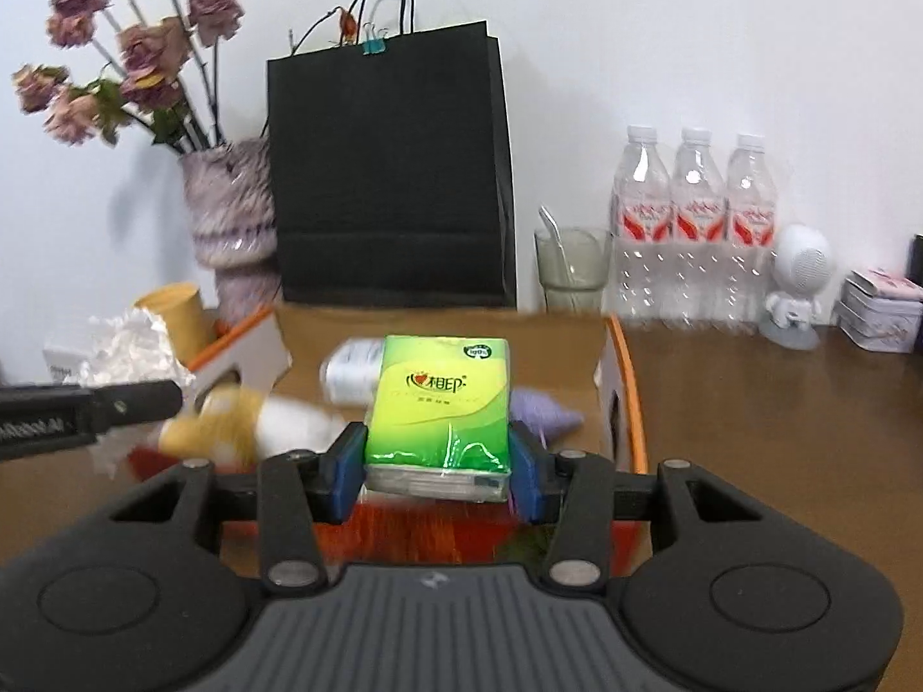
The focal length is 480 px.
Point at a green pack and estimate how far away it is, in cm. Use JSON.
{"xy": [437, 426], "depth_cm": 13.9}
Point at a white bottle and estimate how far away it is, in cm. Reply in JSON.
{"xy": [640, 202], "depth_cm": 45.0}
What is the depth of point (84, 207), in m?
0.741
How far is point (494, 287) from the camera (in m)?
0.461
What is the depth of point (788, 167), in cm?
42.7
